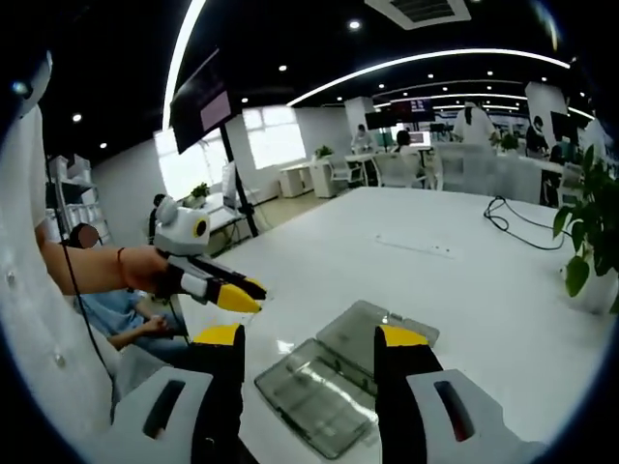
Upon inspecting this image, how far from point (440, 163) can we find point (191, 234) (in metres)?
1.838

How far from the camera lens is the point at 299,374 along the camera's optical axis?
0.266m

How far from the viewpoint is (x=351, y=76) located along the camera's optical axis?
3274 millimetres

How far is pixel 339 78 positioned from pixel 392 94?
6.848 feet

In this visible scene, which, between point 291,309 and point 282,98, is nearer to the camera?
point 291,309

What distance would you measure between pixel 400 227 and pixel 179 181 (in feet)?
15.503

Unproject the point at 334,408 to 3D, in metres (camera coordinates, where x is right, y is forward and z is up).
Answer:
(0.032, 0.202, -0.231)

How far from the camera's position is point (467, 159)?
810 millimetres

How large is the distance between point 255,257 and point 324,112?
6253 mm

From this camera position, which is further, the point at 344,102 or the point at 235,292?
the point at 344,102

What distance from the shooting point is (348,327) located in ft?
1.010

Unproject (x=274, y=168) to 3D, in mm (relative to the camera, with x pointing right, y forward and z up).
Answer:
(-943, 5083, 1774)

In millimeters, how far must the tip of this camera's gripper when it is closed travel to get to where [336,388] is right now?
191

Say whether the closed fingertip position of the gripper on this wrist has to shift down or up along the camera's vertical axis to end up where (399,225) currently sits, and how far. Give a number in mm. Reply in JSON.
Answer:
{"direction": "up", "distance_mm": 99}

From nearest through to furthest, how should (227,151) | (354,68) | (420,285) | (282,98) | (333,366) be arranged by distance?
(333,366) → (420,285) → (227,151) → (354,68) → (282,98)

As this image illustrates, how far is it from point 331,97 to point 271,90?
1846mm

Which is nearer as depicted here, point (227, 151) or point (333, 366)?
point (333, 366)

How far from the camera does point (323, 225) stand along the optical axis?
2.684ft

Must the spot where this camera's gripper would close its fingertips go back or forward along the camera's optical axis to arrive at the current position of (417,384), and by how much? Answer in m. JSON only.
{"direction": "back", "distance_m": 0.074}

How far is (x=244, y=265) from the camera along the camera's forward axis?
25.98 inches

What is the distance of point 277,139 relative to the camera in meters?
4.944

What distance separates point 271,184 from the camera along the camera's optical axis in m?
5.122

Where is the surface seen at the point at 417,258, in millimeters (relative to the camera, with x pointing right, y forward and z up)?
(270, 466, -55)

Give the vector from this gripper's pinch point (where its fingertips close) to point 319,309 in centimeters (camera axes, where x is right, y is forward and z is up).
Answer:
(1.5, 27.4, -8.8)

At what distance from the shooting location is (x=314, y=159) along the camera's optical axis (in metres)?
4.281

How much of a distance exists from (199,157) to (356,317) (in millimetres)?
4897

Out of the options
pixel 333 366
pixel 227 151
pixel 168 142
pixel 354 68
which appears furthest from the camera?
pixel 168 142
